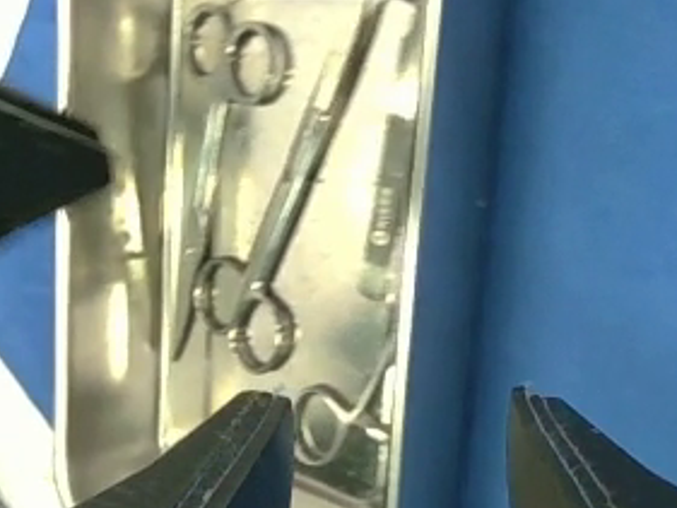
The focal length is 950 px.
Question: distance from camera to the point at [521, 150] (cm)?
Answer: It's roughly 26.2 centimetres from the lens.

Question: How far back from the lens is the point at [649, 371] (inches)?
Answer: It's about 9.5 inches away.

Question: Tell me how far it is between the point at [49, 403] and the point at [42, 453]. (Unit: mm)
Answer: My estimate is 31 millimetres.

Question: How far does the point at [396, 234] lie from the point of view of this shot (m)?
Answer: Close to 0.294 metres.

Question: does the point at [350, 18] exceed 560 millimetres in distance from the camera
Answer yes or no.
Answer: No

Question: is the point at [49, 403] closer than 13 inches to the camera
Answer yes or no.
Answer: No

